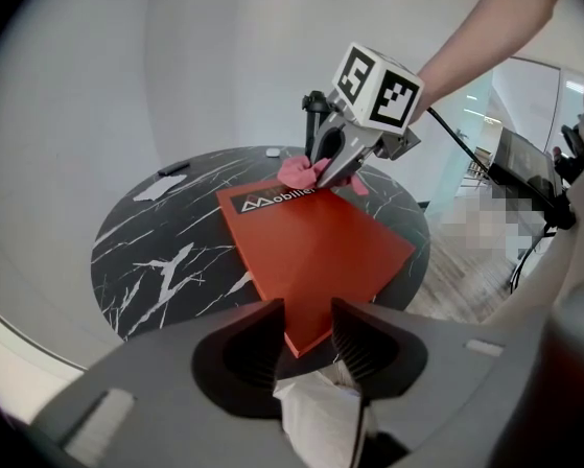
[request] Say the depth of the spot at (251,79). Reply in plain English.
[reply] Looks like 59.2 cm.
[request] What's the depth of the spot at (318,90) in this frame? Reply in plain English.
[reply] Depth: 66.3 cm.
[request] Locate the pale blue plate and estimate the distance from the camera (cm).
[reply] I can't tell, because I don't see any pale blue plate.
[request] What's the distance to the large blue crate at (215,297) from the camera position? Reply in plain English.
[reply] I don't see the large blue crate anywhere in the frame.
